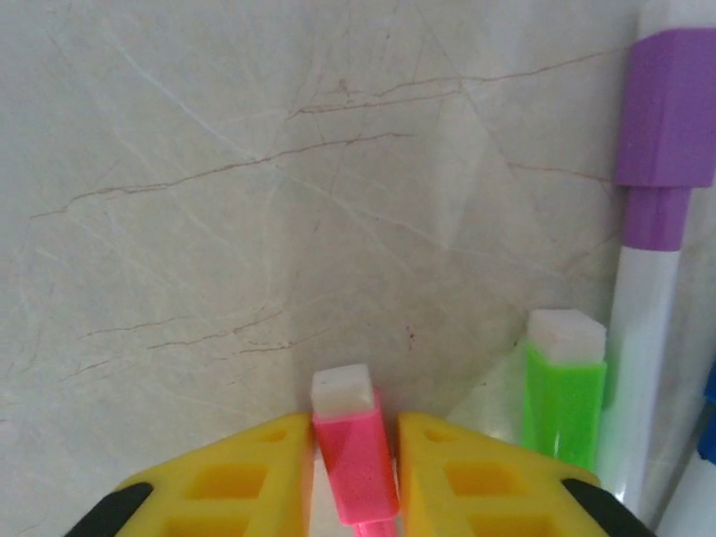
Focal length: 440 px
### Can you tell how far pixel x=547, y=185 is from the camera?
3.2 inches

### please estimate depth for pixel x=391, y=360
3.5 inches

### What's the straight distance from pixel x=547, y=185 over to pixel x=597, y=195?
0.4 inches

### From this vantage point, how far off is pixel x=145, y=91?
3.1 inches

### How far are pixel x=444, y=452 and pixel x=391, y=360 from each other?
0.9 inches

